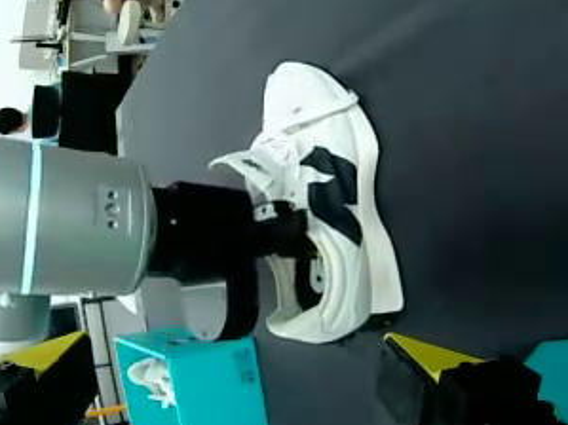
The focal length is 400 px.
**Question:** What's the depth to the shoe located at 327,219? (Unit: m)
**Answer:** I'd estimate 0.345 metres.

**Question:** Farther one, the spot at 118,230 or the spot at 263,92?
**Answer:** The spot at 263,92 is more distant.

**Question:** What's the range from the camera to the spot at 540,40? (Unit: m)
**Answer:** I'd say 0.238 metres.

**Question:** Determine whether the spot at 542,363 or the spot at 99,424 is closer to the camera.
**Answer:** The spot at 542,363 is nearer.

